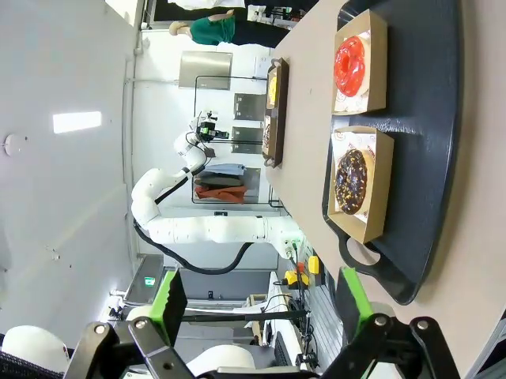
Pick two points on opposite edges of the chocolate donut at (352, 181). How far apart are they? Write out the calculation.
Actual size ≈ 8.7 cm
Edge pixels: (349, 214), (357, 150)
Apparent size = √((357 - 349)² + (214 - 150)²) = 64 px
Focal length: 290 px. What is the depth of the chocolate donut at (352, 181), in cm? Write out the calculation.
Distance = focal length × actual size / apparent size = 290 × 8.7 / 64 = 39.4 cm
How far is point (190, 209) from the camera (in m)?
4.541
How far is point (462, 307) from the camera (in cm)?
20.4
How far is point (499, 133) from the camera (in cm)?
17.1
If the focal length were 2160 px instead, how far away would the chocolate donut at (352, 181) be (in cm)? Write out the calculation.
Distance = focal length × actual size / apparent size = 2160 × 8.7 / 64 = 293.6 cm
